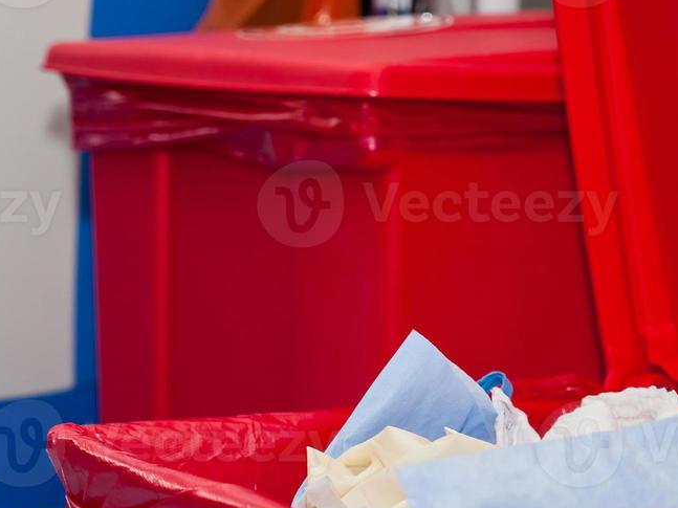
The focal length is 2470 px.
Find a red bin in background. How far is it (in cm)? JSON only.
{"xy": [326, 208], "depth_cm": 187.6}
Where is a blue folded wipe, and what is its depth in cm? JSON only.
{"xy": [634, 484], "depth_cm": 141.4}
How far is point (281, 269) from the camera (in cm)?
194.9
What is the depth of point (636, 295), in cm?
181.8
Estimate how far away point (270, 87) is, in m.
1.85
